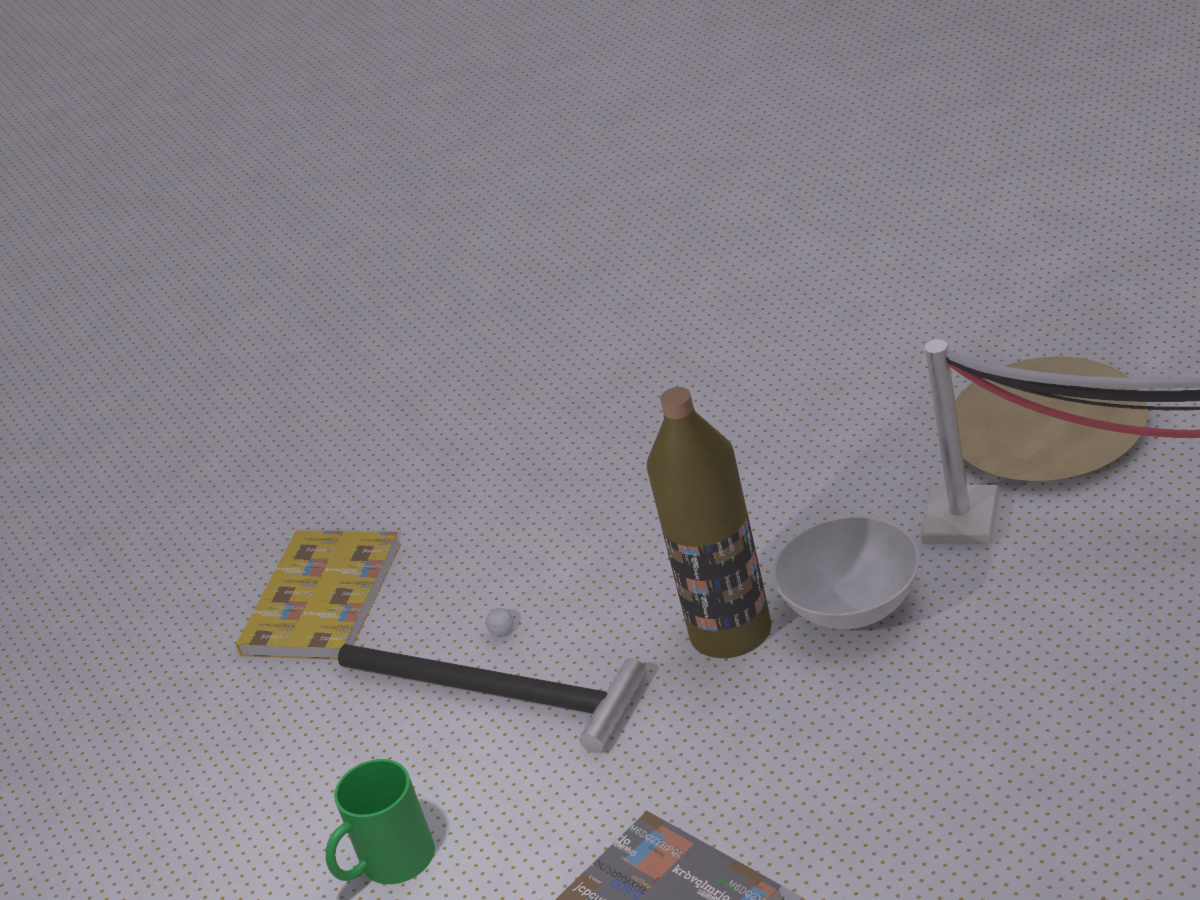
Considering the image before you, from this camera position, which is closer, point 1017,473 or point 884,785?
point 884,785

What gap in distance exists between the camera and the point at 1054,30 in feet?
10.562

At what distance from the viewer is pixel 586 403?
2760 mm

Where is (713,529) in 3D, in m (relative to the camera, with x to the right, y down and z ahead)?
(0.112, 0.079, 2.258)

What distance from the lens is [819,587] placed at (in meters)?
2.410

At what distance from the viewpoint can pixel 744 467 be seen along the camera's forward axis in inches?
102.44

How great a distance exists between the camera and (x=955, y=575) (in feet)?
7.841

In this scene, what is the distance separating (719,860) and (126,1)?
2.349 metres

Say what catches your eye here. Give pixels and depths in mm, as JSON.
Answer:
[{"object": "bowl", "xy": [846, 571], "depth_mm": 2419}, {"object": "mug", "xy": [380, 824], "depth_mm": 2163}]

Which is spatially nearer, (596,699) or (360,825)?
(360,825)

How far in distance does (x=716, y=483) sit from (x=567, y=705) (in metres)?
0.293

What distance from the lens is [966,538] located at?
2418mm

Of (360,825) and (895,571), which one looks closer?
(360,825)

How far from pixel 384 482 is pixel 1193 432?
37.47 inches

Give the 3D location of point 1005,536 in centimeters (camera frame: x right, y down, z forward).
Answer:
(43.0, 9.2, 242.1)

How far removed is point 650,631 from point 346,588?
14.30 inches

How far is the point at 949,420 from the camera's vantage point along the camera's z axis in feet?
7.744

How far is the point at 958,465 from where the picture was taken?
7.868 ft
